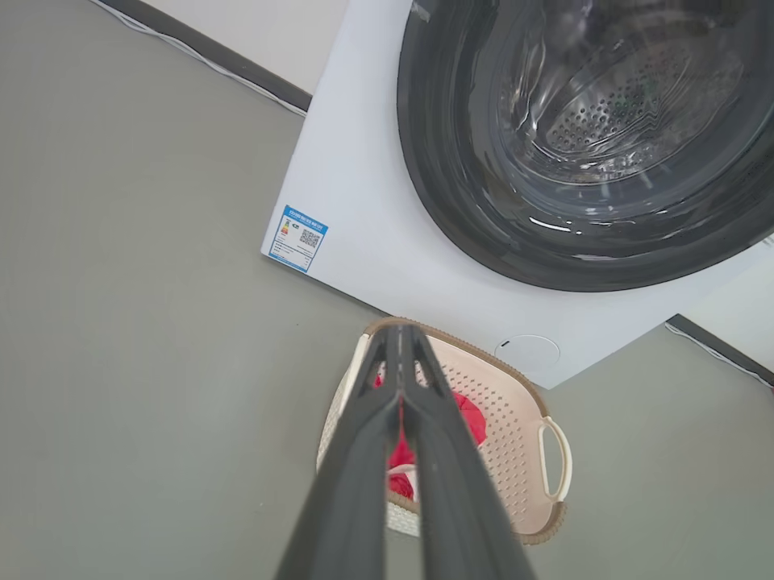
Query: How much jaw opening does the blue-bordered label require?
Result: 76 mm
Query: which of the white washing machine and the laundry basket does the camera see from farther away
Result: The laundry basket
